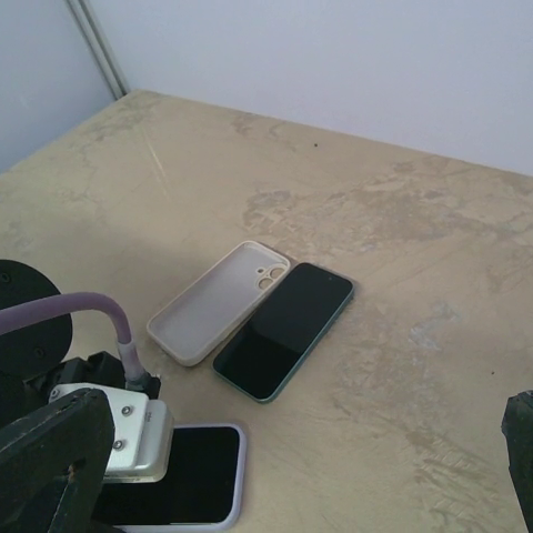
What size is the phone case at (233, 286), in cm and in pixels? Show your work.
Physical size ≈ 15.6 cm
Edge pixels: (165, 350), (272, 250)
Size in pixels = √((272 - 165)² + (350 - 250)²) = 146 px
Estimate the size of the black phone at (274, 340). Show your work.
Physical size ≈ 14.4 cm
Edge pixels: (237, 387), (328, 272)
Size in pixels = √((328 - 237)² + (387 - 272)²) = 147 px
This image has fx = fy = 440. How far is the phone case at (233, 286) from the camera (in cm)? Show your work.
Depth = focal length × physical size / size in pixels = 440 × 15.6 / 146 = 47.0 cm
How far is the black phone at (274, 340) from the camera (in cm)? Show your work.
Depth = focal length × physical size / size in pixels = 440 × 14.4 / 147 = 43.1 cm
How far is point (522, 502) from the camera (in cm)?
8.7
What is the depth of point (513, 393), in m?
0.34
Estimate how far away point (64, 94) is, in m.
0.80
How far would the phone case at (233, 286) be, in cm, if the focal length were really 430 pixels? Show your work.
Depth = focal length × physical size / size in pixels = 430 × 15.6 / 146 = 45.9 cm
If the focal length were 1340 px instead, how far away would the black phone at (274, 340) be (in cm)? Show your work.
Depth = focal length × physical size / size in pixels = 1340 × 14.4 / 147 = 131.3 cm
